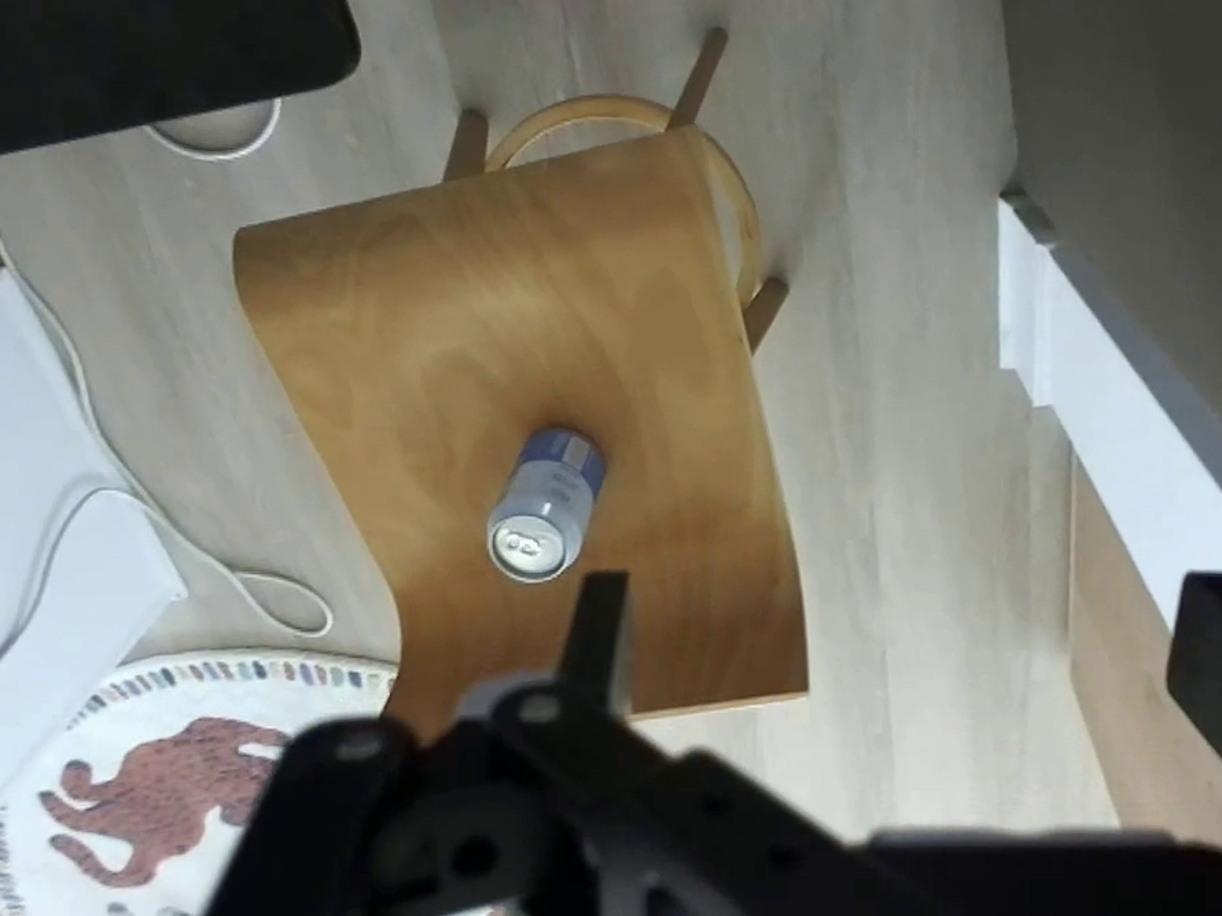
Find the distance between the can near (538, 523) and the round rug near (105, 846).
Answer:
That's roughly 1466 millimetres.
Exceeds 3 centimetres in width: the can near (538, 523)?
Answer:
yep
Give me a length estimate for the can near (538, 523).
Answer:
I'd guess 126 millimetres.
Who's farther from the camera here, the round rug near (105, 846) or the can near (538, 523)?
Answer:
The round rug lies farther out.
